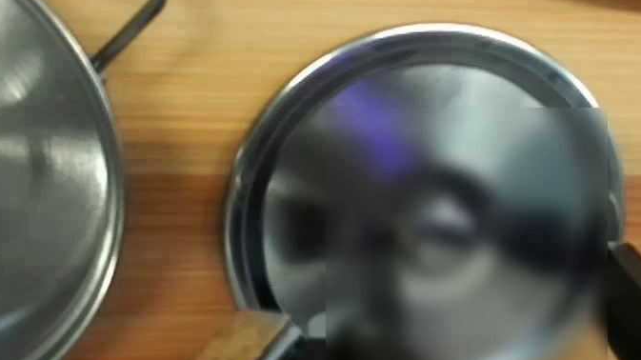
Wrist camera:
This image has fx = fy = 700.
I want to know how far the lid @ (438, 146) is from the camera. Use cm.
Around 16.1 cm
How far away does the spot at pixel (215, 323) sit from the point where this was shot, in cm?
Around 17.5 cm
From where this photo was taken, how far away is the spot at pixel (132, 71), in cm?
Around 15.9 cm
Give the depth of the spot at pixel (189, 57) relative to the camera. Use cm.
Around 15.9 cm
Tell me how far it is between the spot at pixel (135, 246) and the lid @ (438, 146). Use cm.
Around 7.5 cm
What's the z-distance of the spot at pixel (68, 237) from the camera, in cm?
Around 15.7 cm
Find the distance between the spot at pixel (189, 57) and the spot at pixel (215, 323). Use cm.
Around 6.4 cm
